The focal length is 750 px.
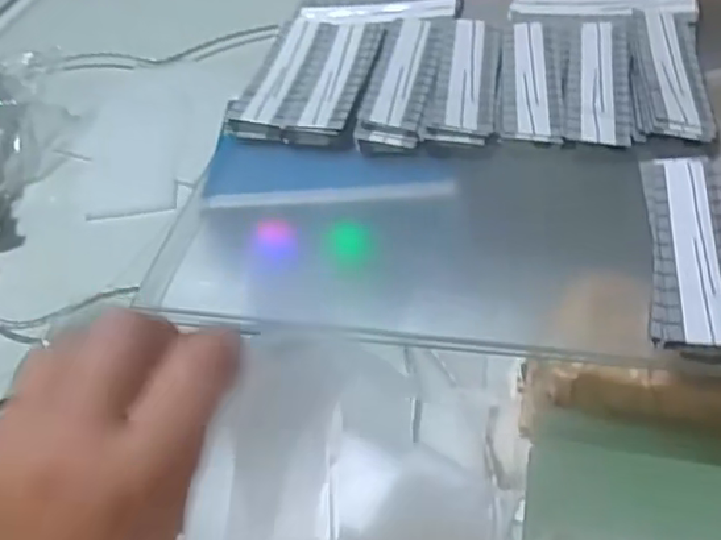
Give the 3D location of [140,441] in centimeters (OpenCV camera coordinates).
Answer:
(-6.4, 5.0, 22.6)

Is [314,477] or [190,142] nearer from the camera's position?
[314,477]

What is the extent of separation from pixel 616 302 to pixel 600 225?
7.9cm

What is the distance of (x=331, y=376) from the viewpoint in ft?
1.248

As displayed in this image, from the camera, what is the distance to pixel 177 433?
0.236m

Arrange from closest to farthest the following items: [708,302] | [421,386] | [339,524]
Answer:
1. [708,302]
2. [339,524]
3. [421,386]

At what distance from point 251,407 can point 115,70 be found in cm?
47.1

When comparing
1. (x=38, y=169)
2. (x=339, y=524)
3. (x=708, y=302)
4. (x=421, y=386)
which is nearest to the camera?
(x=708, y=302)

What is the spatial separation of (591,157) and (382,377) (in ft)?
0.608

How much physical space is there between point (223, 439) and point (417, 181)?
8.49 inches

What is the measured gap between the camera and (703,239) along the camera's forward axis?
15.03 inches

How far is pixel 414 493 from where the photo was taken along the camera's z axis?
407 millimetres

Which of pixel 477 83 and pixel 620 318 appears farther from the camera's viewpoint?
pixel 477 83

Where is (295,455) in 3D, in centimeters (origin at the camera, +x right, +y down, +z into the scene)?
(-3.1, 8.9, 36.8)

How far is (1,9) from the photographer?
826mm

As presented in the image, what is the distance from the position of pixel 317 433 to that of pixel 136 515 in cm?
15.4

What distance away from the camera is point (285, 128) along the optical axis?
1.592 ft

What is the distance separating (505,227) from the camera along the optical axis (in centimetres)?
47.8

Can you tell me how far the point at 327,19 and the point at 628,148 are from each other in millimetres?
252

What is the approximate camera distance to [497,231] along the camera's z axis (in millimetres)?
480

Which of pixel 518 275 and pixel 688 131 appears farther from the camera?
pixel 518 275

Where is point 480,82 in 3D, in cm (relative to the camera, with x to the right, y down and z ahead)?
(8.0, -12.5, 49.1)

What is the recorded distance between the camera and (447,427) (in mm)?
449
